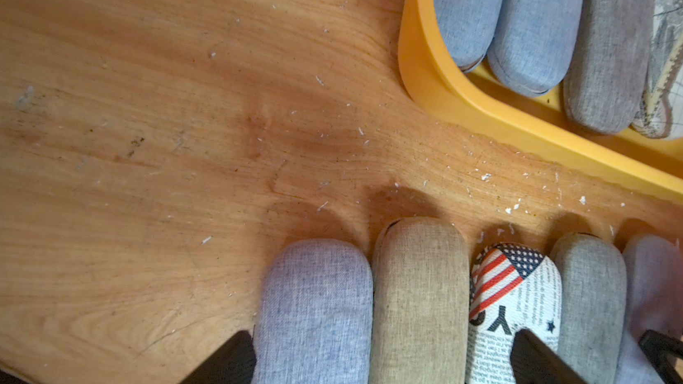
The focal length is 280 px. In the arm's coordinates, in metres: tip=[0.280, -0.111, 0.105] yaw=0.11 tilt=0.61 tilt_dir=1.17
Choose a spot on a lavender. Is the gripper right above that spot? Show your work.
Lavender: pixel (313, 333)
Where the gripper would land: (344, 294)
Gap right in the picture ≈ -0.017 m
Gap up in the picture ≈ -0.017 m
Picture right, in the arm's axes = (cos(yaw), sin(yaw)) = (cos(0.11), sin(0.11)) = (0.994, 0.110)
Picture up, in the arm's axes = (-sin(yaw), cos(yaw)) = (-0.110, 0.994)
Move = gap right * picture right + gap up * picture up = -0.017 * (0.994, 0.110) + (-0.017) * (-0.110, 0.994) = (-0.015, -0.019) m
New position = tip + move = (0.280, -0.111) + (-0.015, -0.019) = (0.265, -0.130) m
Length of the move = sqrt((-0.015)^2 + (-0.019)^2) = 0.024 m
Lined up (within 0.02 m)? 0.024 >= 0.02, so no
